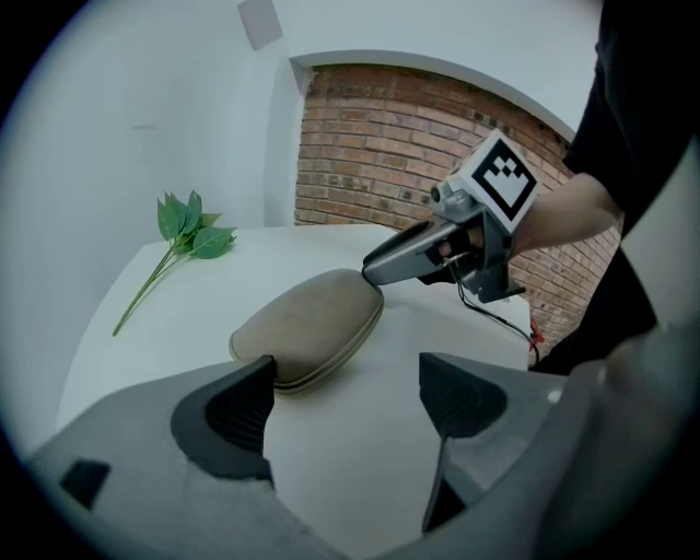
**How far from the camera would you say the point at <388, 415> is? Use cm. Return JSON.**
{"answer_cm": 10.6}

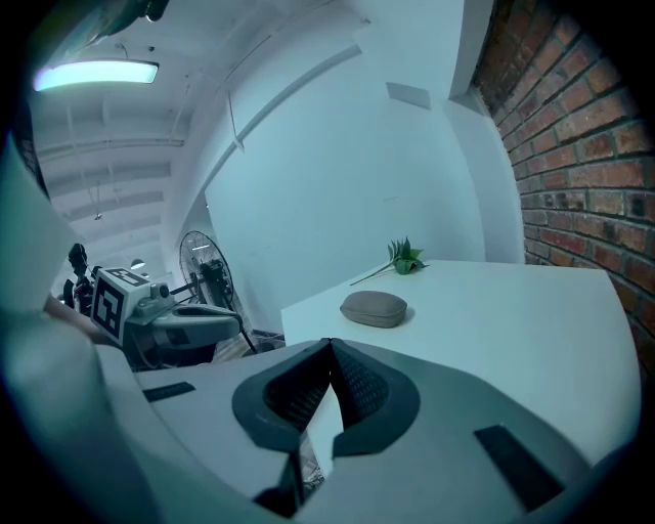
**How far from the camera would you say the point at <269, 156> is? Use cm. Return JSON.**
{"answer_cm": 103.7}

